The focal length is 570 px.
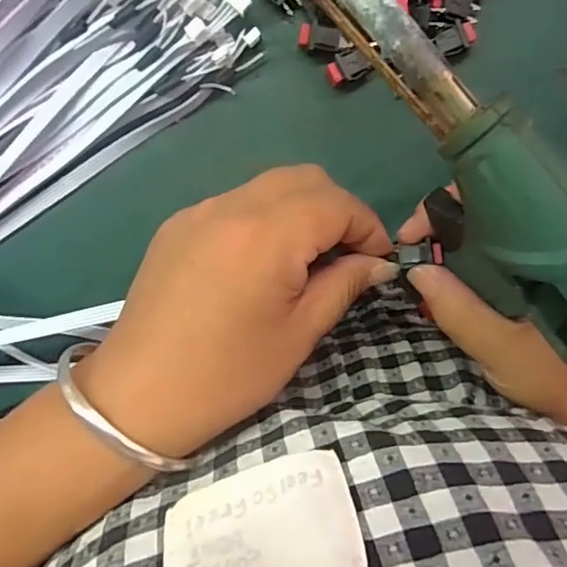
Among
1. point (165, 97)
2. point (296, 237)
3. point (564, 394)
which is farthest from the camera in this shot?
point (165, 97)

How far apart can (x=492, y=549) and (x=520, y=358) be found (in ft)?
0.247

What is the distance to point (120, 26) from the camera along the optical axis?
254 millimetres

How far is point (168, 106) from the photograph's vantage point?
0.890ft

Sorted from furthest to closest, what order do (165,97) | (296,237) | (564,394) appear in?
1. (165,97)
2. (564,394)
3. (296,237)

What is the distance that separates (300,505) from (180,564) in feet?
0.124

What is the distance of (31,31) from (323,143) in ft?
0.449

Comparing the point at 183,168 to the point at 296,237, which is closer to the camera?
the point at 296,237

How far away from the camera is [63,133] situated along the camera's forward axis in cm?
27.5

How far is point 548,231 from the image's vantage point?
0.156m

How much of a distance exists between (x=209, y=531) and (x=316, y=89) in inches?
7.75

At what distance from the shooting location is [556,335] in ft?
0.593

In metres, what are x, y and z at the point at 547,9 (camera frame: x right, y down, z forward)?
(0.137, -0.142, 0.264)

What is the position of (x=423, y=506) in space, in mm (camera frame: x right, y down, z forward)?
(45, 68, 179)

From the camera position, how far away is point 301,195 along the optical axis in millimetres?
198

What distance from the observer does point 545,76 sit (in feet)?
0.886

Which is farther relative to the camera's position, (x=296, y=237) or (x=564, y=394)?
(x=564, y=394)

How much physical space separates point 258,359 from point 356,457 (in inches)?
1.84

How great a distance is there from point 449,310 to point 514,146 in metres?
0.084

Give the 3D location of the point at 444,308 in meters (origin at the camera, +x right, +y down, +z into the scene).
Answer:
(0.066, 0.009, 0.223)

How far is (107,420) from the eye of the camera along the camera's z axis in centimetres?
19.6

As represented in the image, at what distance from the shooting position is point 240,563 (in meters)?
0.177
